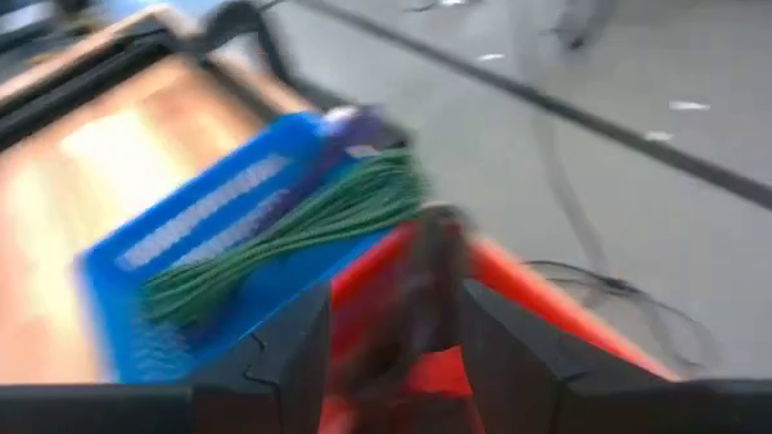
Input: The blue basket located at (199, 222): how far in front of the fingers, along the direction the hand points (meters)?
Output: 0.139
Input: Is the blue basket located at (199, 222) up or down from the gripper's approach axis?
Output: down
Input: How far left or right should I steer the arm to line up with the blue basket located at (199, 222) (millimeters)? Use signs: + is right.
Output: -106
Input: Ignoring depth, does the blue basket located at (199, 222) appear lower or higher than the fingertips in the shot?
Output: higher
